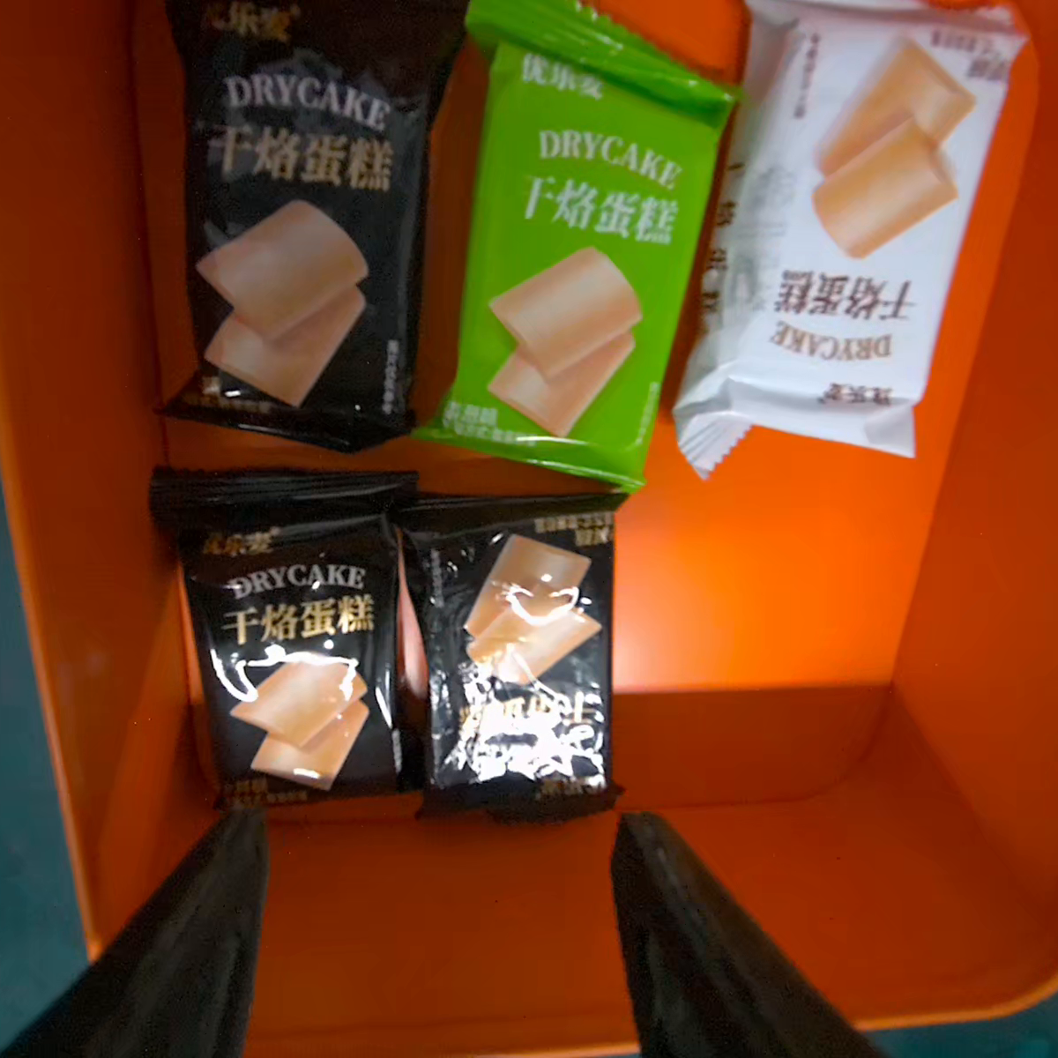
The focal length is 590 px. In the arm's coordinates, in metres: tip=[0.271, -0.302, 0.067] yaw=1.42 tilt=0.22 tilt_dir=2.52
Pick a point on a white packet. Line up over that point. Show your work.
White packet: pixel (872, 85)
Spot straight below the gripper: (428, 716)
Error right in the picture ≈ 0.081 m
Error up in the picture ≈ 0.114 m
Picture right, in the arm's axes = (cos(yaw), sin(yaw)) = (cos(1.42), sin(1.42)) = (0.150, 0.989)
Picture up, in the arm's axes = (-sin(yaw), cos(yaw)) = (-0.989, 0.150)
Move = error right · picture right + error up · picture up = 0.081 · (0.150, 0.989) + 0.114 · (-0.989, 0.150) = (-0.101, 0.097) m
New position = tip + move = (0.271, -0.302) + (-0.101, 0.097) = (0.170, -0.205) m
Distance to move = √((-0.101)² + 0.097²) = 0.140 m
Already lined up (within 0.02 m)? 0.140 ≥ 0.02, so no
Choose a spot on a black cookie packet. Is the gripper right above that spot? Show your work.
Black cookie packet: pixel (285, 538)
Spot straight below the gripper: (428, 716)
Error right in the picture ≈ -0.028 m
Error up in the picture ≈ 0.038 m
Picture right, in the arm's axes = (cos(yaw), sin(yaw)) = (cos(1.42), sin(1.42)) = (0.150, 0.989)
Picture up, in the arm's axes = (-sin(yaw), cos(yaw)) = (-0.989, 0.150)
Move = error right · picture right + error up · picture up = -0.028 · (0.150, 0.989) + 0.038 · (-0.989, 0.150) = (-0.042, -0.022) m
New position = tip + move = (0.271, -0.302) + (-0.042, -0.022) = (0.229, -0.324) m
Distance to move = √((-0.042)² + (-0.022)²) = 0.047 m
Lined up (within 0.02 m)? 0.047 ≥ 0.02, so no
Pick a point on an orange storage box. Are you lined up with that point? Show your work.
Orange storage box: pixel (925, 648)
Spot straight below the gripper: (428, 716)
Error right in the picture ≈ 0.124 m
Error up in the picture ≈ 0.005 m
Picture right, in the arm's axes = (cos(yaw), sin(yaw)) = (cos(1.42), sin(1.42)) = (0.150, 0.989)
Picture up, in the arm's axes = (-sin(yaw), cos(yaw)) = (-0.989, 0.150)
Move = error right · picture right + error up · picture up = 0.124 · (0.150, 0.989) + 0.005 · (-0.989, 0.150) = (0.014, 0.123) m
New position = tip + move = (0.271, -0.302) + (0.014, 0.123) = (0.285, -0.179) m
Distance to move = √(0.014² + 0.123²) = 0.124 m
Lined up (within 0.02 m)? 0.124 ≥ 0.02, so no
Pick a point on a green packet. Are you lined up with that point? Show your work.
Green packet: pixel (602, 130)
Spot straight below the gripper: (428, 716)
Error right in the picture ≈ 0.032 m
Error up in the picture ≈ 0.107 m
Picture right, in the arm's axes = (cos(yaw), sin(yaw)) = (cos(1.42), sin(1.42)) = (0.150, 0.989)
Picture up, in the arm's axes = (-sin(yaw), cos(yaw)) = (-0.989, 0.150)
Move = error right · picture right + error up · picture up = 0.032 · (0.150, 0.989) + 0.107 · (-0.989, 0.150) = (-0.101, 0.048) m
New position = tip + move = (0.271, -0.302) + (-0.101, 0.048) = (0.170, -0.254) m
Distance to move = √((-0.101)² + 0.048²) = 0.112 m
Lined up (within 0.02 m)? 0.112 ≥ 0.02, so no
